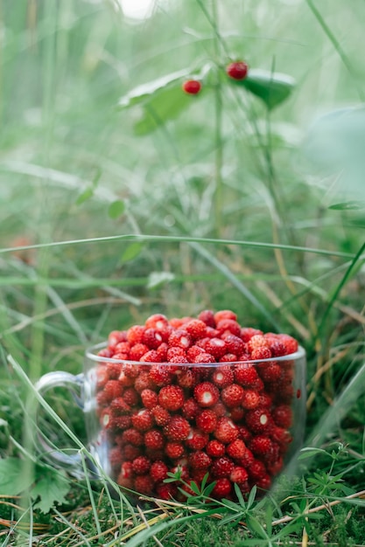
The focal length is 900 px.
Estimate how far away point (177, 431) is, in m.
0.40
